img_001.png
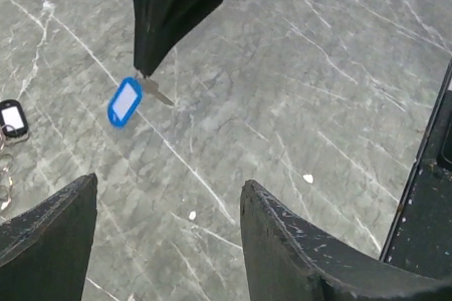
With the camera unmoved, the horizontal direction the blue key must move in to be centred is right.
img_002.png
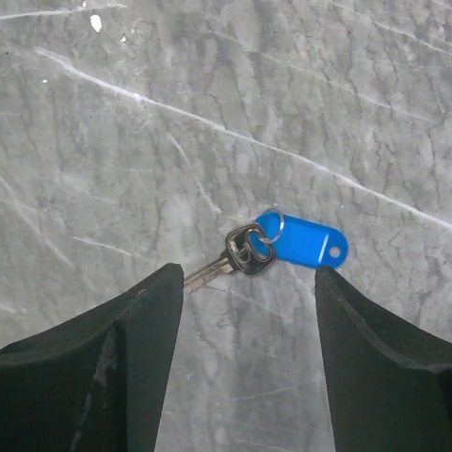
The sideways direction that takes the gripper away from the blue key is left.
